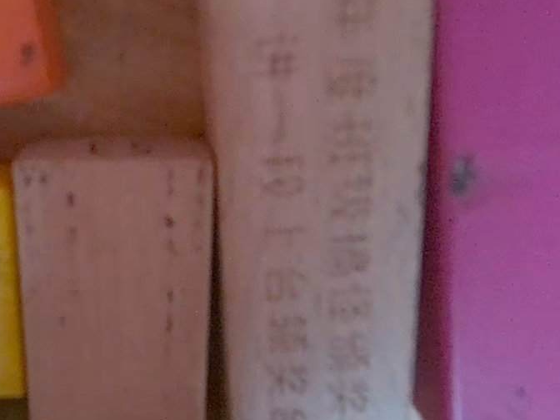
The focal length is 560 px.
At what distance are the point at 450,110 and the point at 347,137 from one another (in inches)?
0.46

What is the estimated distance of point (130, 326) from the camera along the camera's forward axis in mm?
72

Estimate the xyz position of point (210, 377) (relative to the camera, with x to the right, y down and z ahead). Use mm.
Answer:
(-11, 24, 87)

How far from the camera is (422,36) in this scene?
0.234 feet

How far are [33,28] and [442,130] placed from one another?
4.9 cm

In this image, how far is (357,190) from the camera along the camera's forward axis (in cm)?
7.6

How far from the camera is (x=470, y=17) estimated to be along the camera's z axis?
72 millimetres

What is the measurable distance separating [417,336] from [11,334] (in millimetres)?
55

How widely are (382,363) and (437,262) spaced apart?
0.048 ft

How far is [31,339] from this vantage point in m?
0.069

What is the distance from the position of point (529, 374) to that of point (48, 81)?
7.2cm

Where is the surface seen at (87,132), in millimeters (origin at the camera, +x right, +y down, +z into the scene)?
(-28, -11, 78)

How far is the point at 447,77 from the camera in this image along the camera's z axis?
0.073 meters

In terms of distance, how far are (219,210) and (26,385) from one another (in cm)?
3.6

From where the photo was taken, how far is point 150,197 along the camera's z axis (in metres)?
0.069

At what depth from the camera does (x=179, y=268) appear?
72 mm

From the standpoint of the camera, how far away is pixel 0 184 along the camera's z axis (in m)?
0.065

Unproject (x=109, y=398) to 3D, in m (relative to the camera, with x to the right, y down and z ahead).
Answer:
(-0.023, 0.025, 0.074)
